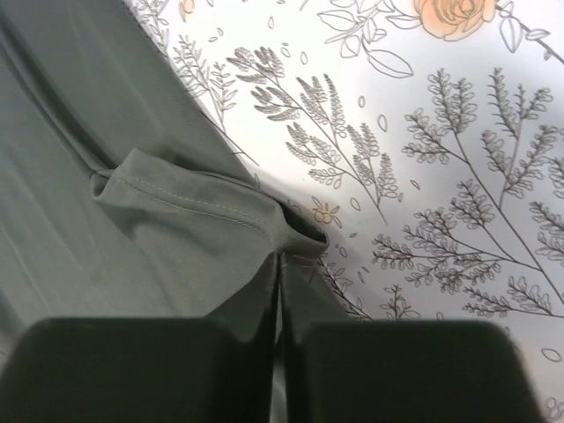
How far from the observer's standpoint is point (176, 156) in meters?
0.194

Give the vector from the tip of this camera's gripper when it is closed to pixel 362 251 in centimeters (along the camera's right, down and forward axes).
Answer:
(3.8, -0.3, 1.0)

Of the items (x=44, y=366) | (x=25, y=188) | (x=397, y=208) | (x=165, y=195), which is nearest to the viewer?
(x=44, y=366)

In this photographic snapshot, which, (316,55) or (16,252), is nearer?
(316,55)

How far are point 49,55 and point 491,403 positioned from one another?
30.5cm

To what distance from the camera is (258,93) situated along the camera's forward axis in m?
0.171

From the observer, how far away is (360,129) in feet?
0.493

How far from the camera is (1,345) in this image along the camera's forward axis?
0.354m

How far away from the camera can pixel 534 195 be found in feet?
0.410

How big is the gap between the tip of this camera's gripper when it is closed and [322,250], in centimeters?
2.4

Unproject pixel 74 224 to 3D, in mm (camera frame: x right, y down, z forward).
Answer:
(-158, 7, 261)

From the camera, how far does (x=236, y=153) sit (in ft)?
0.598

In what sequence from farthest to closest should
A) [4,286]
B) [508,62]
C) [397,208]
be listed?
1. [4,286]
2. [397,208]
3. [508,62]

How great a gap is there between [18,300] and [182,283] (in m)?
0.231

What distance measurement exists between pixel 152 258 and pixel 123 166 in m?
0.059

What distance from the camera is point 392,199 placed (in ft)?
0.488

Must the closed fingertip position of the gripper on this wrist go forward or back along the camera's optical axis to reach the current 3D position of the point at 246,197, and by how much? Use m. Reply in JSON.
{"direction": "forward", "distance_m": 0.020}

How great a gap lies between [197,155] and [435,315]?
14.1 centimetres

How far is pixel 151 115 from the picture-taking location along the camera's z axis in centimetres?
20.1

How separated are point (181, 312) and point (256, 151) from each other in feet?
0.357

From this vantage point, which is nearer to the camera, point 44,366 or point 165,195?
point 44,366

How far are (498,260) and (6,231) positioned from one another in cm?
38.0

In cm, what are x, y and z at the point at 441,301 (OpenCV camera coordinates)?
(6.8, 3.7, 14.6)

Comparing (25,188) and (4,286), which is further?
(4,286)

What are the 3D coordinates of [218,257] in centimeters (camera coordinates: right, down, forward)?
(-3.5, 2.3, 19.0)

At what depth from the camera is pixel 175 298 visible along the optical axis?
0.687 ft

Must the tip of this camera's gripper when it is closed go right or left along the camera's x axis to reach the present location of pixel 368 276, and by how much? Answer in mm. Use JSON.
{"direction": "right", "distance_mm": 41}
